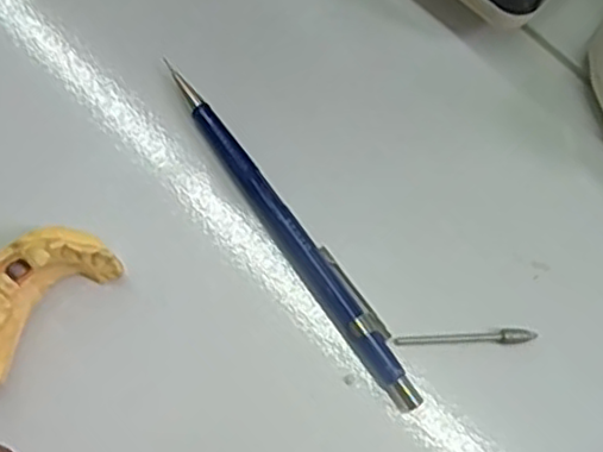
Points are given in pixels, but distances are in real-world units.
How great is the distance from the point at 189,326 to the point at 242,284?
0.022 meters

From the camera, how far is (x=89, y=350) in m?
0.247

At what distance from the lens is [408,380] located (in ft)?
0.784

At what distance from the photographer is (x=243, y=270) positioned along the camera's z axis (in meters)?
0.254

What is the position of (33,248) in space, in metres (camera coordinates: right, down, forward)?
(-0.081, 0.007, 0.231)

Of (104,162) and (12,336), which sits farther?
(104,162)

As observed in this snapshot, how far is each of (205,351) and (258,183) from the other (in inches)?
2.28

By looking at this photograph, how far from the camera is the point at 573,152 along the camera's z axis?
27.1 cm

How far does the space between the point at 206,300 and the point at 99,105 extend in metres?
0.078

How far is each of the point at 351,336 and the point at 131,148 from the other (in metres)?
0.099

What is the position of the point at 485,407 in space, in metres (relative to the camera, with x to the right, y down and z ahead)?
(0.059, 0.059, 0.248)

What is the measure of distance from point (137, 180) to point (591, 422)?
0.557ft

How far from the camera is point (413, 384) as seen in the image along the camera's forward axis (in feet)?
0.801

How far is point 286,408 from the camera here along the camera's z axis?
243 mm

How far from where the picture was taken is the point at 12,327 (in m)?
0.231

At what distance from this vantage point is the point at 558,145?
27.2 cm

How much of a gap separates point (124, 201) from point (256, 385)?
0.077 m

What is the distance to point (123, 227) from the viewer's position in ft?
0.843

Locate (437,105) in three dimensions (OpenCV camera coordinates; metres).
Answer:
(0.050, -0.045, 0.286)
